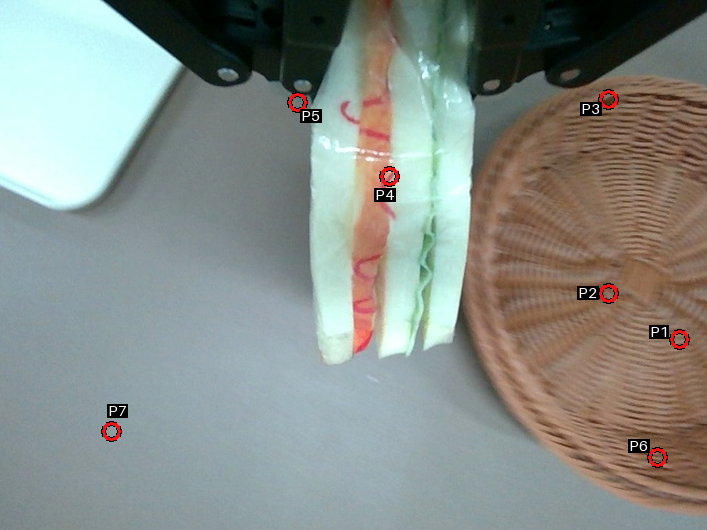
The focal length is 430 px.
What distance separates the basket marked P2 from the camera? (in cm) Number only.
31.8
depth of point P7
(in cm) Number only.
29.7
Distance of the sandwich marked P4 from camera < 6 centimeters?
No
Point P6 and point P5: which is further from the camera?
point P5
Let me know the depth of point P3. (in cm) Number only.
31.4
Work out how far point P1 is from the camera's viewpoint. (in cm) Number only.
31.5
